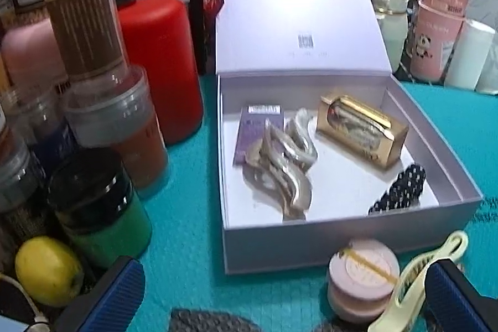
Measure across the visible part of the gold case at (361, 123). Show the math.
Real span ≈ 5.4 cm
Edges: (348, 149), (371, 107)
Apparent span = √((371 − 348)² + (149 − 107)²) = 48 px
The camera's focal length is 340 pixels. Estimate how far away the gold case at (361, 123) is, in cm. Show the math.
Distance from the camera = focal length × real span / apparent span = 340 × 5.4 / 48 = 38.3 cm
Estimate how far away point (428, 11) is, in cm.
47.8
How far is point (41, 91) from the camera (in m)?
0.240
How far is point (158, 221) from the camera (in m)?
0.294
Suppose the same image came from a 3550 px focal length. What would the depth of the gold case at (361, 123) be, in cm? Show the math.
Distance from the camera = focal length × real span / apparent span = 3550 × 5.4 / 48 = 399.4 cm
